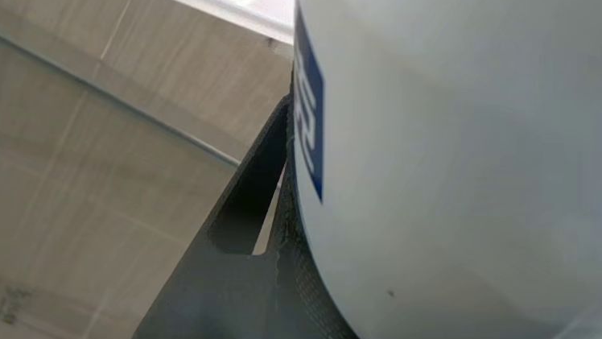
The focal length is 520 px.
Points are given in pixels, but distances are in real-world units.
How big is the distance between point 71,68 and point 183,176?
0.625 feet

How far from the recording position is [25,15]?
601mm

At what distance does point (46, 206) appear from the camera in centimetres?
77.1

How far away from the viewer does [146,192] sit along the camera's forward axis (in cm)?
74.7

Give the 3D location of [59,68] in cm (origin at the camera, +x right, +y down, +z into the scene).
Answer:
(-28.1, -12.0, 64.1)

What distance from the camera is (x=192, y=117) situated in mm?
680

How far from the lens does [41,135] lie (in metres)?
0.69

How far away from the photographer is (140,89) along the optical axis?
65.7cm

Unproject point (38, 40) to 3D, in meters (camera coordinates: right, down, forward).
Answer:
(-0.297, -0.148, 0.623)

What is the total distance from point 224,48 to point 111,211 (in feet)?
1.02

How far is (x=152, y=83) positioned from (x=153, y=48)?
0.159ft

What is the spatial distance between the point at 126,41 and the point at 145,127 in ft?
0.38

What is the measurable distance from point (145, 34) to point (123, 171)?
0.20m

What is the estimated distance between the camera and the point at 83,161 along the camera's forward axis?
0.72 m

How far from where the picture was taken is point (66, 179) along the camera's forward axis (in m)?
0.74

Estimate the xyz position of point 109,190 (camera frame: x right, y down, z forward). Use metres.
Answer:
(-0.257, 0.026, 0.747)

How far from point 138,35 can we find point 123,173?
202 mm

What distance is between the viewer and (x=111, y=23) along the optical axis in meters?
0.60
